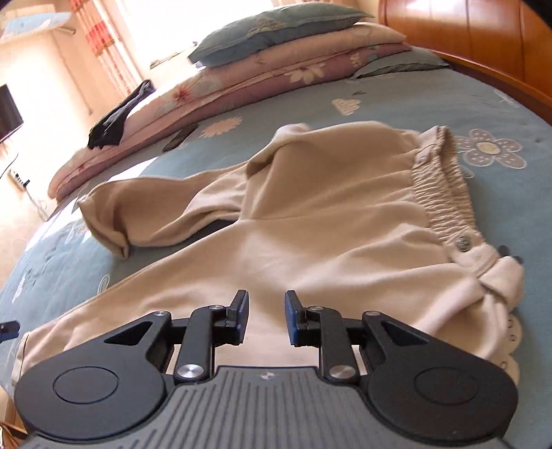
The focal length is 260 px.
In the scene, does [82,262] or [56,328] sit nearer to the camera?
[56,328]

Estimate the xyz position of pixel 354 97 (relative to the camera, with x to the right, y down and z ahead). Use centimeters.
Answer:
(23.4, -37.7, 59.4)

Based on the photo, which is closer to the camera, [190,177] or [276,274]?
[276,274]

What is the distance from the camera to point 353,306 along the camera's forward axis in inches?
7.88

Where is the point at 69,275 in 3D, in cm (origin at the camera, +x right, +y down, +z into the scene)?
(-45.7, 8.8, 46.2)

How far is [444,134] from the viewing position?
275mm

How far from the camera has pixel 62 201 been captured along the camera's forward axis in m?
1.08

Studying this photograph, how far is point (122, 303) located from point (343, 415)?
372 millimetres

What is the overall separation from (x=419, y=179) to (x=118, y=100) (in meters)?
2.88

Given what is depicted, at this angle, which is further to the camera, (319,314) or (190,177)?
(190,177)

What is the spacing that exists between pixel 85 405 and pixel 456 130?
1.873 ft

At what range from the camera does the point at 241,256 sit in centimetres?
30.0

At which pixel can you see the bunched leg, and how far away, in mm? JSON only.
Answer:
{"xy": [114, 221], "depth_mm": 408}

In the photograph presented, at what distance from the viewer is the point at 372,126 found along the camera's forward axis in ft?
1.03

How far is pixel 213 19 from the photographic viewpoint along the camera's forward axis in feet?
5.73

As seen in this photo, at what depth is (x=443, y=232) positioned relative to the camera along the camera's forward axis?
216mm

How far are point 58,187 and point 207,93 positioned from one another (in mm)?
1014

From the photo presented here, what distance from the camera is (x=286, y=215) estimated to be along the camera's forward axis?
308 mm
